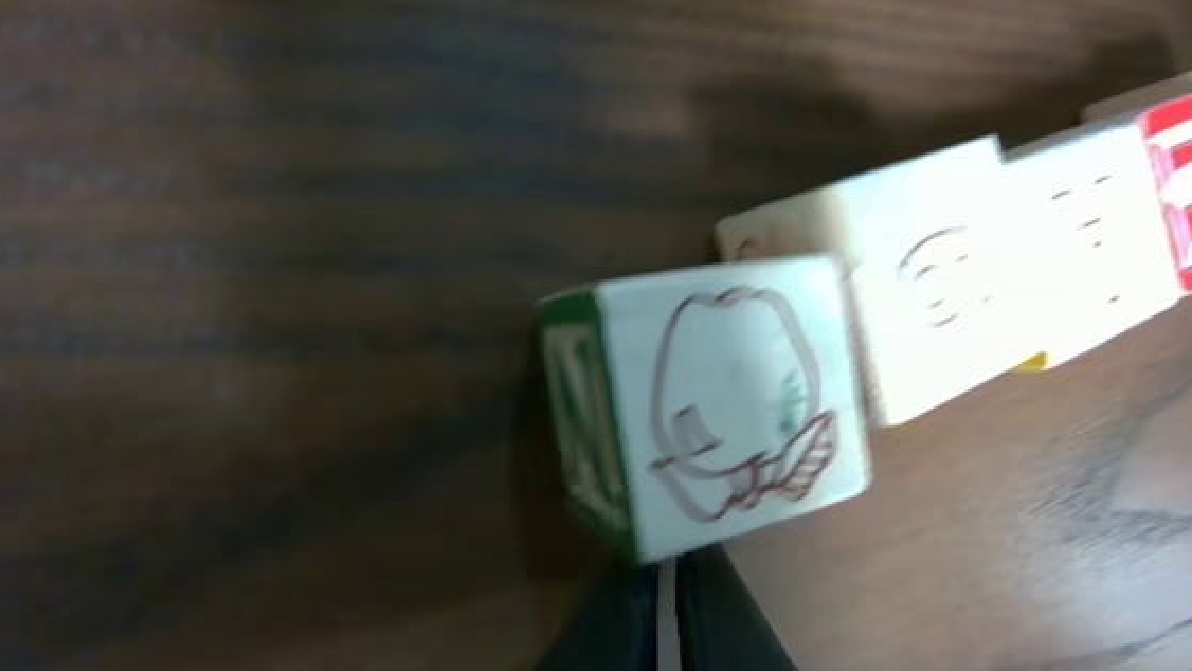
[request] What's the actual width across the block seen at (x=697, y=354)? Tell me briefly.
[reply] Maybe 3.8 cm.
